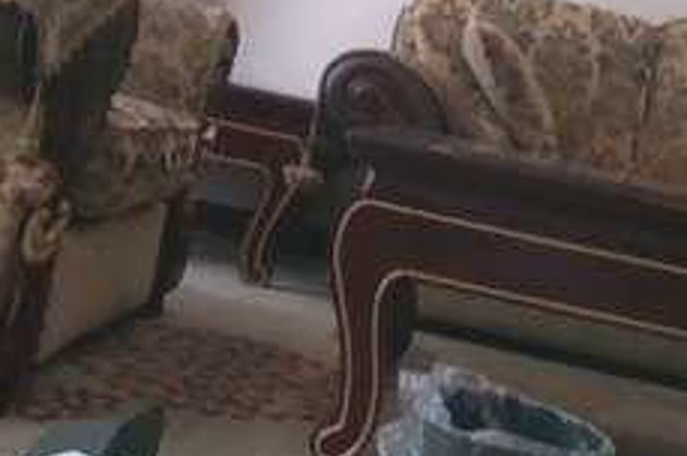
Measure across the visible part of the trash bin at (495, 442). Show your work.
True span ≈ 24.5 cm
Edges: (379, 442), (610, 442)
Span in the image = 610 - 379 = 231 px
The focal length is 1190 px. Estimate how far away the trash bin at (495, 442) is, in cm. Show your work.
Distance = focal length · true span / span in the image = 1190 · 24.5 / 231 = 126.2 cm
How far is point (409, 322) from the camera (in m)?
2.472
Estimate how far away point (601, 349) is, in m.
2.869
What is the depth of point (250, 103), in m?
3.060
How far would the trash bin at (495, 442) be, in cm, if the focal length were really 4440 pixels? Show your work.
Distance = focal length · true span / span in the image = 4440 · 24.5 / 231 = 470.9 cm
